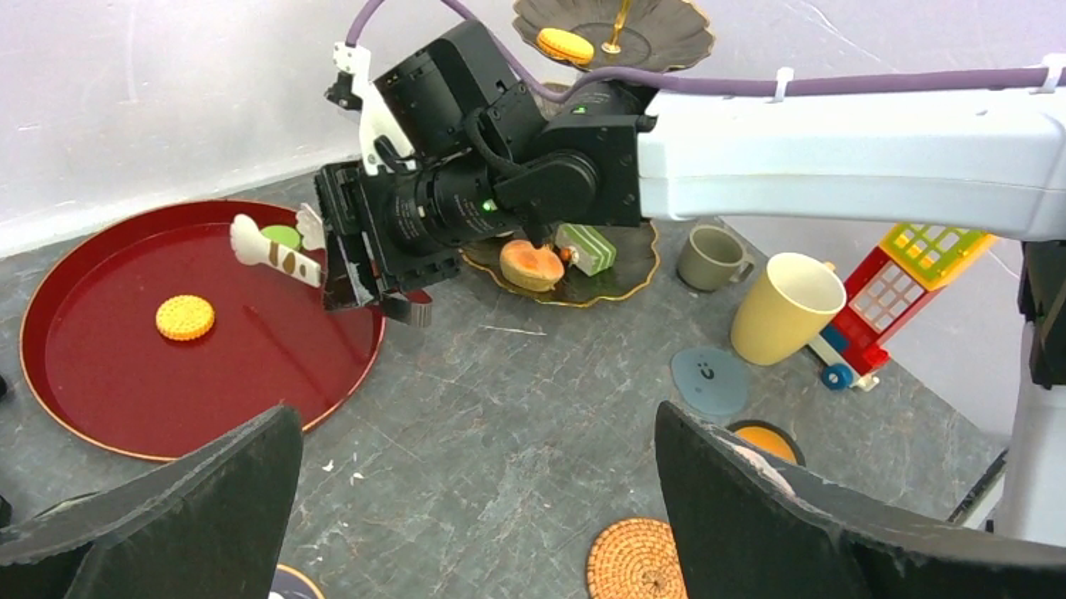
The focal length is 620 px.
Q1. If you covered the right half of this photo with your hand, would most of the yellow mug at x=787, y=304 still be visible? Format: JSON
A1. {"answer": "no"}

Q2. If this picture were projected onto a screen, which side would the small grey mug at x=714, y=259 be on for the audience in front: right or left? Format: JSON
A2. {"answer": "right"}

